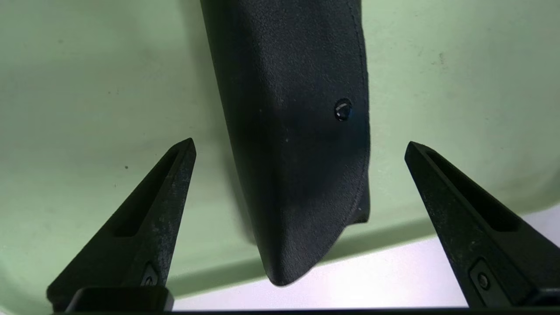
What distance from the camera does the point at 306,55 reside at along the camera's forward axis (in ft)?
0.363

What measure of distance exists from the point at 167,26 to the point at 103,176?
84 millimetres

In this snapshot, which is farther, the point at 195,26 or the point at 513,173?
the point at 513,173

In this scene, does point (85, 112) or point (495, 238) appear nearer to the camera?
point (495, 238)

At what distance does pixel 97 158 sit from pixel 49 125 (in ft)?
0.084

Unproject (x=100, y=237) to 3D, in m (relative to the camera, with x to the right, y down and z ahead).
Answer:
(-0.046, 0.020, 0.072)

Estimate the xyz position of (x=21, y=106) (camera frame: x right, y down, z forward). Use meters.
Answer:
(-0.121, -0.025, 0.131)

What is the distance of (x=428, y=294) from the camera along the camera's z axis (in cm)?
22.9

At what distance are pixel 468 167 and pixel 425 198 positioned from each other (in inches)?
4.19

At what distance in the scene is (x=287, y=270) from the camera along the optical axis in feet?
0.476

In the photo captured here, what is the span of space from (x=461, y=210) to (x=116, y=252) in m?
0.096

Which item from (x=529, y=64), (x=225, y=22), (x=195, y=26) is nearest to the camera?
(x=225, y=22)

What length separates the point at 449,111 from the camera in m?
0.169

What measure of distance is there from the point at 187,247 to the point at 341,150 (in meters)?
0.112

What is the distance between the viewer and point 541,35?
0.530 feet

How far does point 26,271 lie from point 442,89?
0.263m

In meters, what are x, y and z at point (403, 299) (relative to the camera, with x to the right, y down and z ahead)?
(0.100, 0.114, 0.226)

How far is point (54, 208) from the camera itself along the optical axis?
15.1 centimetres

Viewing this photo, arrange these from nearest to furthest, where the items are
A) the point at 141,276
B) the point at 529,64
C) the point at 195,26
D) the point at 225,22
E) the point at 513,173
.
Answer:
the point at 141,276
the point at 225,22
the point at 195,26
the point at 529,64
the point at 513,173

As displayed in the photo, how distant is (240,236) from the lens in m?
0.176

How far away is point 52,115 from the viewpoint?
13.4 cm

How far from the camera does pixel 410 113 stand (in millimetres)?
166

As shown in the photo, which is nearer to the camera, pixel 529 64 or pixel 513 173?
pixel 529 64
